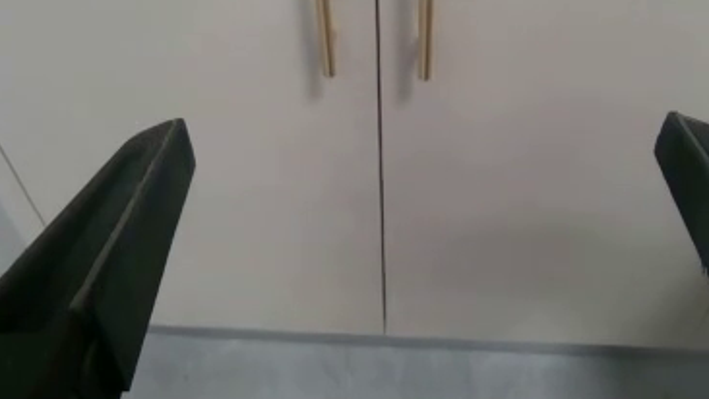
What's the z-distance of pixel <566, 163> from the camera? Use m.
0.604 meters.
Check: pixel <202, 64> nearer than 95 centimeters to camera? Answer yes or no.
Yes.
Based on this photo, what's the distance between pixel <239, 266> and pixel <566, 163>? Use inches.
15.5 inches.
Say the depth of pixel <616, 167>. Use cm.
60.1 centimeters.
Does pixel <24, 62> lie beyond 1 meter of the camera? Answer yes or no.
No.
